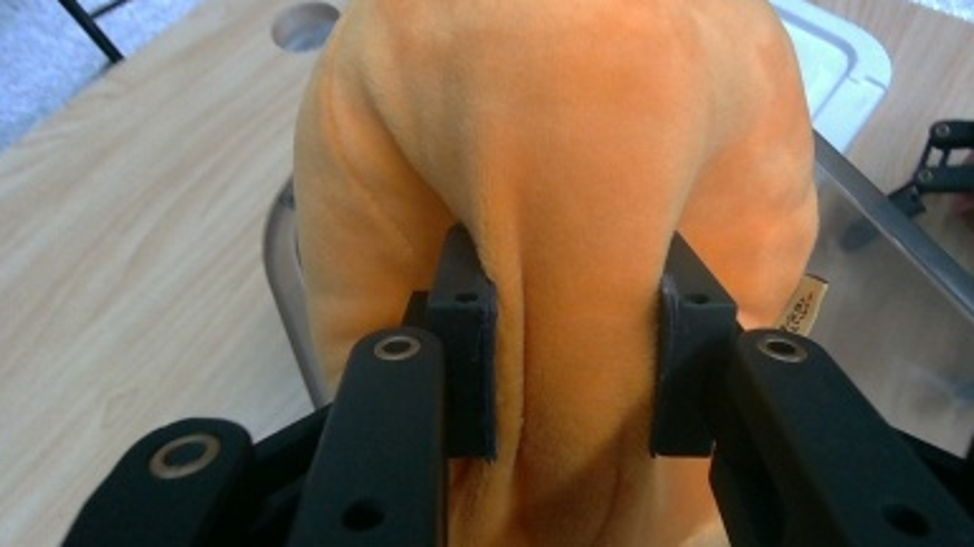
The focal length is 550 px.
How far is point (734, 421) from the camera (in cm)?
7.3
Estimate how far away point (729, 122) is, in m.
0.097
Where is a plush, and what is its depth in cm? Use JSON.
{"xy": [555, 94], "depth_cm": 8.0}
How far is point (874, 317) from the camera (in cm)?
27.4
